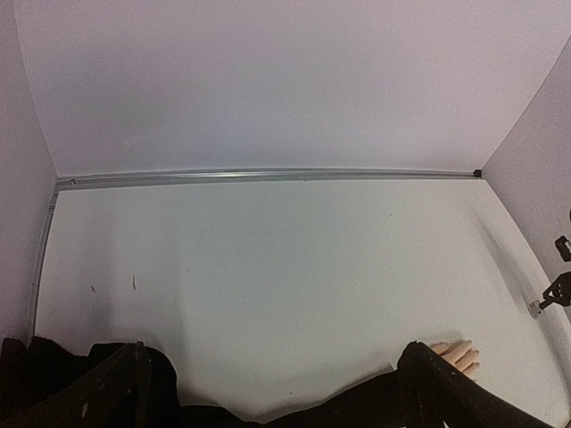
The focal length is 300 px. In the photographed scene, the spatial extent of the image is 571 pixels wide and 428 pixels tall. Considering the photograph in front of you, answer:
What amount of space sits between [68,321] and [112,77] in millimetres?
360

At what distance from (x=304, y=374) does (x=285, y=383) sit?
1.15 inches

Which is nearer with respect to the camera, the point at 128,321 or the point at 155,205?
the point at 128,321

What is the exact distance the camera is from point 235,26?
0.38m

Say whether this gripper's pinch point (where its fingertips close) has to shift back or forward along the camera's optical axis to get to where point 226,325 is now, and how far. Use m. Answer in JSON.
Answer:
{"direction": "forward", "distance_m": 0.292}

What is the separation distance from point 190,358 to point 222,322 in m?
0.07

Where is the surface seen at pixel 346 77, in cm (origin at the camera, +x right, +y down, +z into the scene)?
(12.0, -22.9, 48.9)

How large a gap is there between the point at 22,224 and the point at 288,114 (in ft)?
1.58

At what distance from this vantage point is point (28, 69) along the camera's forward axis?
32.1 cm

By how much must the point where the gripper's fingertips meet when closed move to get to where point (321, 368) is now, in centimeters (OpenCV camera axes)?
(5.9, 16.6, 27.8)

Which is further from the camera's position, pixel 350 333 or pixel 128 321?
pixel 350 333

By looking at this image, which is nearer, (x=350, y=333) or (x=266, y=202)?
(x=350, y=333)

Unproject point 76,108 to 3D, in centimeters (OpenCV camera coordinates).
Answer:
(-32.7, -16.3, 40.1)

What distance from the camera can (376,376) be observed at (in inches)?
14.10

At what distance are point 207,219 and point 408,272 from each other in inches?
14.41

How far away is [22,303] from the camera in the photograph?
1.007 ft

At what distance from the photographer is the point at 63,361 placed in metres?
0.28

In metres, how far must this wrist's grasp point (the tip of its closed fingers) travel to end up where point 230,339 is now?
0.31

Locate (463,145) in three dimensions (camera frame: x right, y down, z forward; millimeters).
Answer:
(510, -172, 717)

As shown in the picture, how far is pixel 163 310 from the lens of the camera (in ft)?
1.24

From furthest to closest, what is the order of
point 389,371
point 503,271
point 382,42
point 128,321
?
point 503,271, point 382,42, point 389,371, point 128,321

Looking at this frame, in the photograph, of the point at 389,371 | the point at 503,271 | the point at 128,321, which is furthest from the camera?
the point at 503,271

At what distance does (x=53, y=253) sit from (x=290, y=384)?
0.40 m

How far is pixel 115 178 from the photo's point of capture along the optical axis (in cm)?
51.2

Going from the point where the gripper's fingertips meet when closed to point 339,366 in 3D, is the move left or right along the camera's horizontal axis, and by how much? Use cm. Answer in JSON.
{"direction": "right", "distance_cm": 8.5}

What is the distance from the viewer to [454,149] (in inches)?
28.30

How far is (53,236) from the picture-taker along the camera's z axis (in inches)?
15.80
